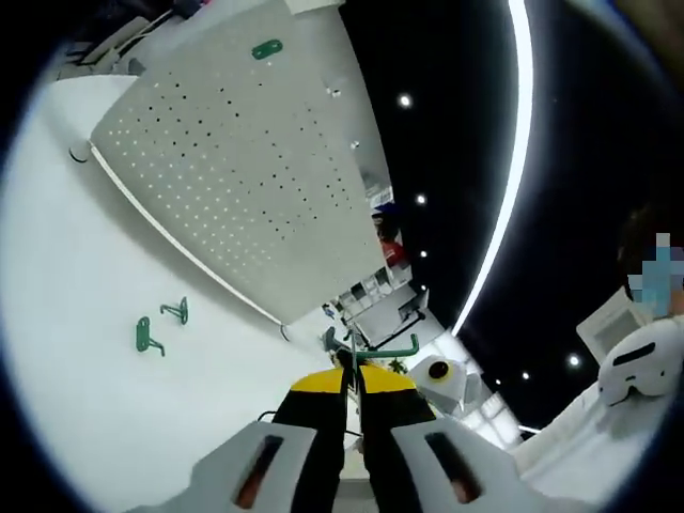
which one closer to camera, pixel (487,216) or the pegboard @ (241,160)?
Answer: The pegboard @ (241,160) is nearer the lens.
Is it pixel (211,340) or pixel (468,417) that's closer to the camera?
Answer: It looks like pixel (211,340) is nearer.
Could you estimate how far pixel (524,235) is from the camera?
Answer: Roughly 83.9 inches from the viewpoint.
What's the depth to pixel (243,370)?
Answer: Roughly 13.1 inches.
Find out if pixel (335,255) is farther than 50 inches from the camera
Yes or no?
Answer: no
